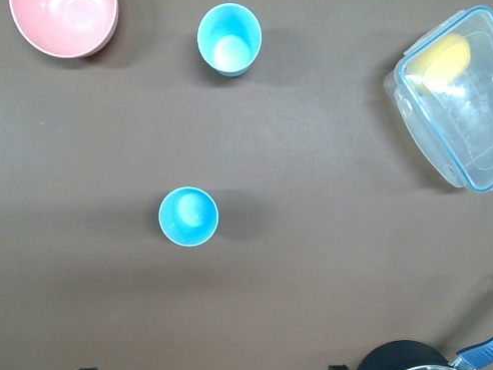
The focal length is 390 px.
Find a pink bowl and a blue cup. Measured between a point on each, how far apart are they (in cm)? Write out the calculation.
Pink bowl: at (65, 22), depth ≈ 53.1 cm
Blue cup: at (230, 28), depth ≈ 51.8 cm
Gap in the image plane ≈ 22.9 cm
Depth gap = 53.1 − 51.8 = 1.3 cm
Distance = √(gap in the image plane² + depth gap²) = √(22.9² + 1.3²) = 22.9 cm
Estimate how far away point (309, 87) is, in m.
0.550
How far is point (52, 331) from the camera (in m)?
0.624
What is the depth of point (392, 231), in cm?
58.4
